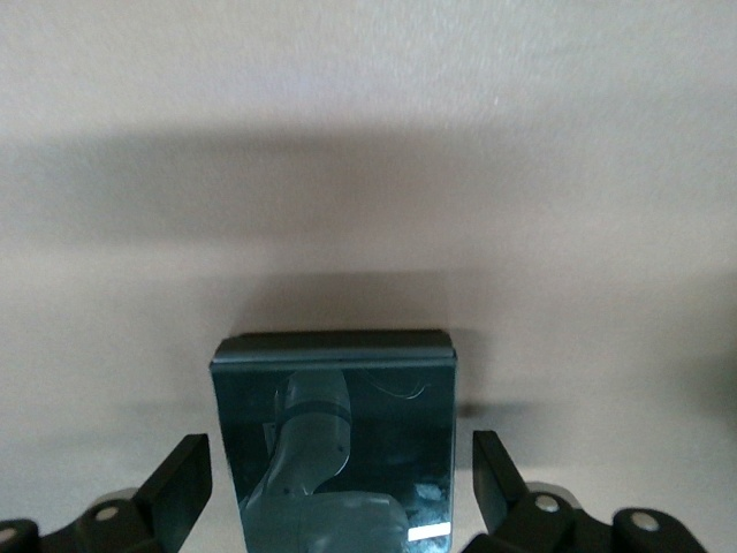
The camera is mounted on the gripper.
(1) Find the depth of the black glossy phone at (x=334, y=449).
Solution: 13.0 cm
